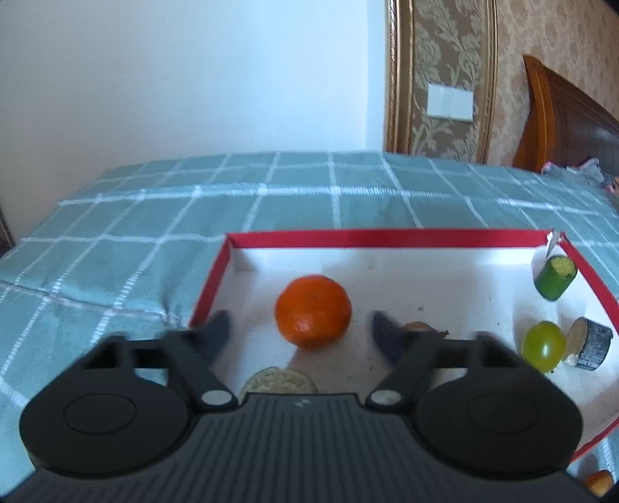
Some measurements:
[request] Taking the orange tangerine as the reference, is the red-rimmed tray at pixel <387, 237> closer or farther from the camera's point of view?
[reply] Farther
[request] Based on the image, is the orange tangerine less than 0.02 metres across? Write 1 for yes and 0 for no.
[reply] 0
